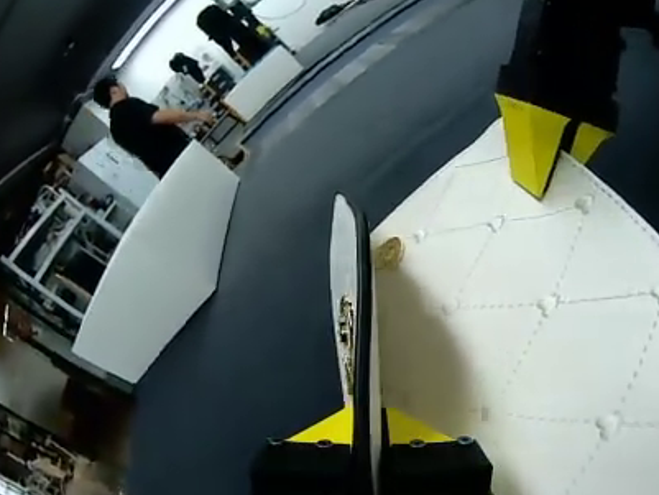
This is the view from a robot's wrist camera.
[request] How far off is pixel <433, 22> from whoever took this picture? A rough figure will do. Reply in plain English.
[reply] Pixel <433, 22> sits 24 inches from the camera.
[request] How far off is the white bag @ <584, 390> from whoever took this picture? A rough figure will do. Reply in plain English.
[reply] The white bag @ <584, 390> sits 3 inches from the camera.
[request] How far off is pixel <309, 209> from whoever took this picture? A rough figure will do. Reply in plain English.
[reply] Pixel <309, 209> sits 16 inches from the camera.
[request] How far off is pixel <506, 48> from whoever took this picture? A rough figure will do. Reply in plain English.
[reply] Pixel <506, 48> sits 13 inches from the camera.
[request] How far off is pixel <198, 407> from whoever took this picture? A rough figure will do. Reply in plain English.
[reply] Pixel <198, 407> sits 13 inches from the camera.
[request] How far off is pixel <336, 150> from whoever took this picture? A rough figure will do. Reply in plain English.
[reply] Pixel <336, 150> sits 18 inches from the camera.
[request] How far does the camera sit from pixel <101, 212>? A rough figure will do. Reply in plain English.
[reply] From the viewpoint of this photo, pixel <101, 212> is 139 inches away.
